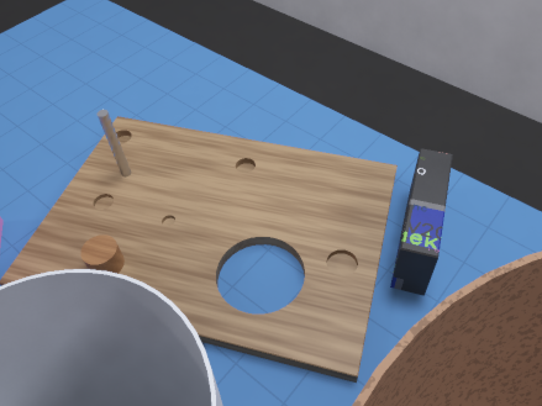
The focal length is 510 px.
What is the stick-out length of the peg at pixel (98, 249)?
16 millimetres.
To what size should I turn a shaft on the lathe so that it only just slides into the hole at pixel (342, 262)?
19 millimetres.
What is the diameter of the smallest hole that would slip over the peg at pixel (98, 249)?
21 millimetres.
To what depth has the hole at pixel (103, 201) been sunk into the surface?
3 millimetres.
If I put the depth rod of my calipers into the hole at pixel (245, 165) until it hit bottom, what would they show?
5 millimetres.
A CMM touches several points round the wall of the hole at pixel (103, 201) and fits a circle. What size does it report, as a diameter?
14 millimetres.
